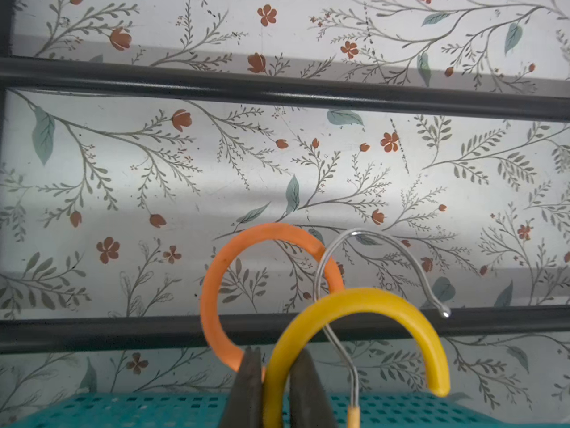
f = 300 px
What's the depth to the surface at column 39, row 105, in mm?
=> It's about 212 millimetres away.
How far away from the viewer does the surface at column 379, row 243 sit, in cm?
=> The depth is 24.4 centimetres.
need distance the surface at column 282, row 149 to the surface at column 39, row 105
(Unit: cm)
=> I'd say 17.9 centimetres.
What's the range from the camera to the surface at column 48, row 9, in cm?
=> Its depth is about 21.5 centimetres.
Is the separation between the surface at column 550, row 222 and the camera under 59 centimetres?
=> Yes
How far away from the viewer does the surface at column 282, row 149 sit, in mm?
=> Looks like 235 millimetres.
